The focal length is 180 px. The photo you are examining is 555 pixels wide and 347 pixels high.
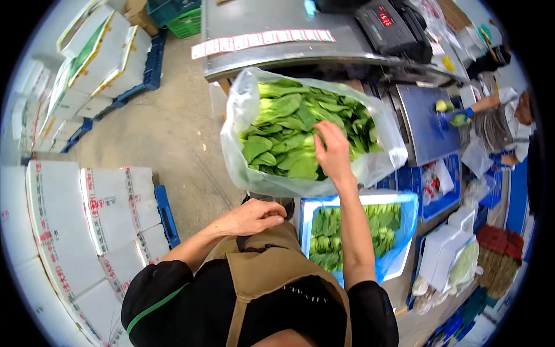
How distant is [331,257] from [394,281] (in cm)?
148.9

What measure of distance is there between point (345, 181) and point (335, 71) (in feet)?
3.437

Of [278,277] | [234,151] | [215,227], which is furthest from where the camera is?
[234,151]

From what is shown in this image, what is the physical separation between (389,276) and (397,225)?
0.277 metres

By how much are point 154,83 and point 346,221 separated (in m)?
1.792

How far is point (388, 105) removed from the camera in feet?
2.612

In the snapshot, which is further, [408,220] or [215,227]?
[408,220]

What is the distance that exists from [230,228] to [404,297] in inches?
100.54

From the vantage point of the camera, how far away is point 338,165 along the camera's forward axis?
326 mm

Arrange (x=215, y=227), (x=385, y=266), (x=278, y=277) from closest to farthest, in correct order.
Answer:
(x=278, y=277)
(x=215, y=227)
(x=385, y=266)

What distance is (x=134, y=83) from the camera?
1114mm

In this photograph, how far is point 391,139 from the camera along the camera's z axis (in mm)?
331

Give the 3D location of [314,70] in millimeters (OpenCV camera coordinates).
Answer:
(312, -737, 1062)

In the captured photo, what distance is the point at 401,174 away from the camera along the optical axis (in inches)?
49.76

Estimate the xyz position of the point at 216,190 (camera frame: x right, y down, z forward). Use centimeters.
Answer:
(-42.2, 11.9, 136.3)

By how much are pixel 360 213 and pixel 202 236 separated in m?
0.319

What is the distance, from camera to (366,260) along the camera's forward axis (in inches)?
12.59

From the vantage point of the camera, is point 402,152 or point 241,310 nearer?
point 241,310

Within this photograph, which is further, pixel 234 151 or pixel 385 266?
pixel 385 266

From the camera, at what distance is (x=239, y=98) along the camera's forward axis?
30.5cm

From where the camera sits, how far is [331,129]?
33.3cm

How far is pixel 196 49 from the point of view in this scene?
472 millimetres

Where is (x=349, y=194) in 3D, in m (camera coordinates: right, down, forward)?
(0.158, 0.039, 0.331)
